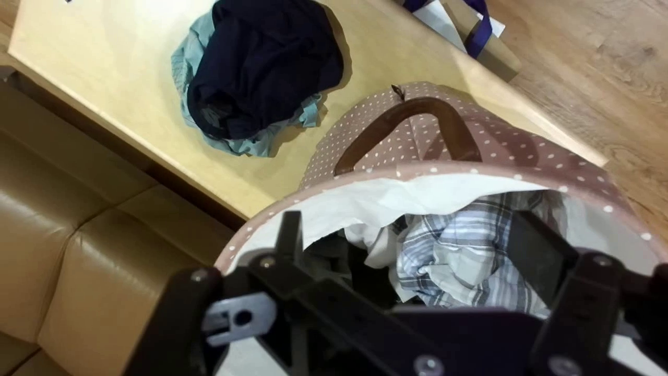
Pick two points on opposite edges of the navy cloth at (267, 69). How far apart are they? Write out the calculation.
Real size ≈ 22.5 cm
Endpoints: (198, 69), (342, 69)
Apparent size = 342 - 198 = 144 px
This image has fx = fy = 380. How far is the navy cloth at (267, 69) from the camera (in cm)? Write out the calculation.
Depth = focal length · real size / apparent size = 380 · 22.5 / 144 = 59.4 cm
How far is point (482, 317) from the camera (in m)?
0.095
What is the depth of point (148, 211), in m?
1.099
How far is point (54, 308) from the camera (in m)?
0.991
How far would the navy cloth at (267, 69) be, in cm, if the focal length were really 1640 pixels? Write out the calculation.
Depth = focal length · real size / apparent size = 1640 · 22.5 / 144 = 256.2 cm
